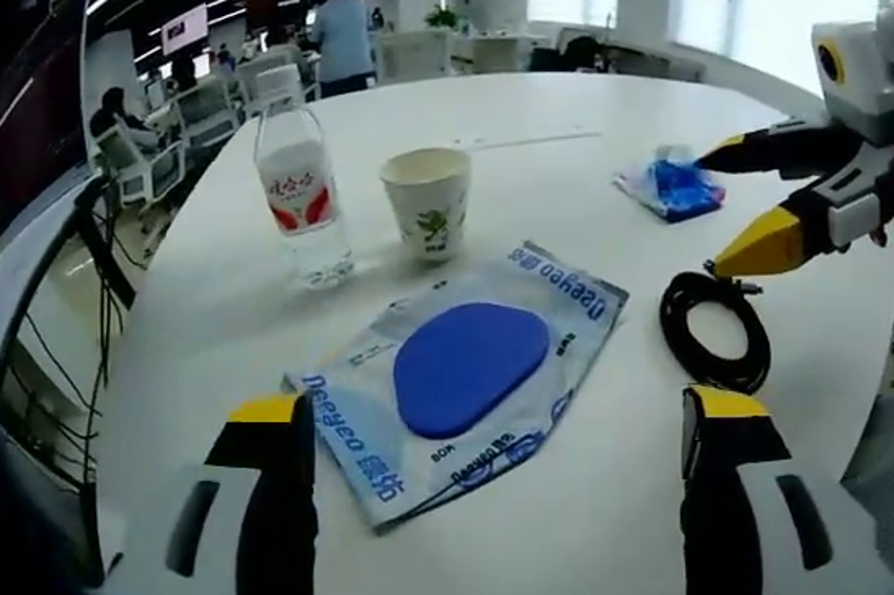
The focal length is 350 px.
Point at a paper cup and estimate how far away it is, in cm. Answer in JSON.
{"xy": [426, 198], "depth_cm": 24.8}
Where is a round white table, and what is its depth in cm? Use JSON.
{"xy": [552, 158], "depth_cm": 47.0}
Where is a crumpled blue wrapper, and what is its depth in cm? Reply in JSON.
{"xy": [674, 183], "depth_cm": 37.9}
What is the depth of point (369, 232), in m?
0.33
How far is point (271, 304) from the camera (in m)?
0.25
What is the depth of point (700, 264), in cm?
29.2
